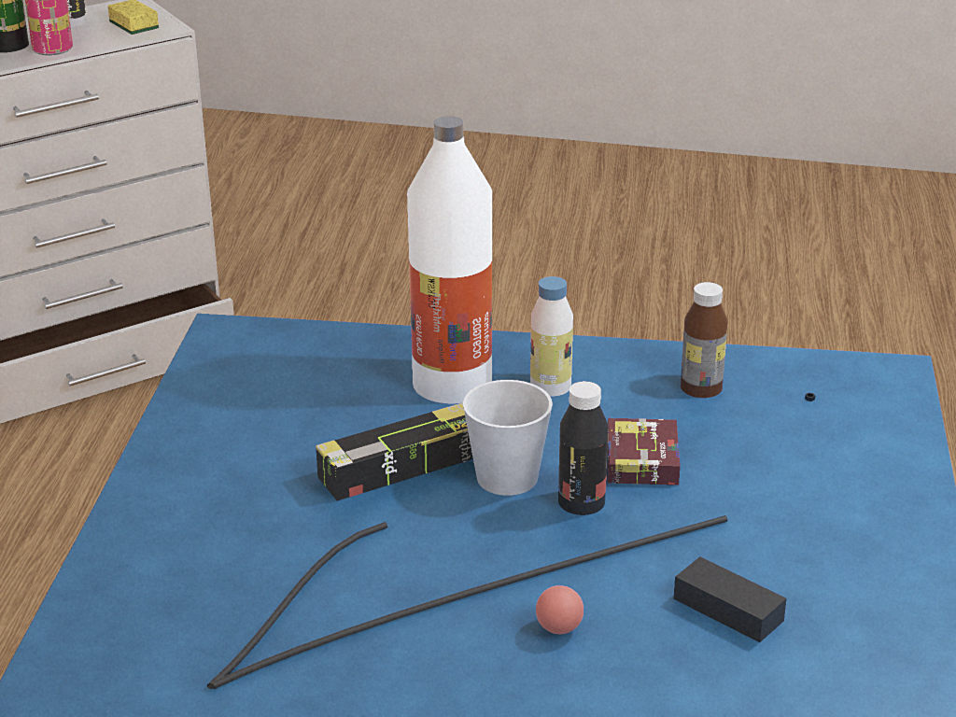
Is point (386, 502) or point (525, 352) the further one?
point (525, 352)

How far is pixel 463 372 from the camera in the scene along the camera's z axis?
73.37 inches

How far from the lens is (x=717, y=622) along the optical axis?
1564 millimetres

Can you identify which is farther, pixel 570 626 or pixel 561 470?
pixel 561 470

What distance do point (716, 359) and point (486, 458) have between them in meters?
0.31

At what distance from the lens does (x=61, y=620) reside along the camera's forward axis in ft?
5.16

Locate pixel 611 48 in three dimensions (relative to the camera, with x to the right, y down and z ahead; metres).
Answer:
(0.330, -0.770, 4.299)

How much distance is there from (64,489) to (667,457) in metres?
1.68

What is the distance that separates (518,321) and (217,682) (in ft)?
7.24

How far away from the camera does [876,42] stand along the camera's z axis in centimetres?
414.1

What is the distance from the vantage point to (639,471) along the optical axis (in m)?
1.74

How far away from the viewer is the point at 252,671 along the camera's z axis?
4.945 feet

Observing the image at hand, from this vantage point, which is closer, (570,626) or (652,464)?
(570,626)

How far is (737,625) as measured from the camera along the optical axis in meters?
1.55

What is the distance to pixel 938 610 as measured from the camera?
1577mm

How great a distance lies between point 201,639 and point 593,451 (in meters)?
0.41

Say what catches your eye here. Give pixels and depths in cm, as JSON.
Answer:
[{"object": "box", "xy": [643, 451], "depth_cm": 175.7}]

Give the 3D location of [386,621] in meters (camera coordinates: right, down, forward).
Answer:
(-0.082, 0.237, 1.563)
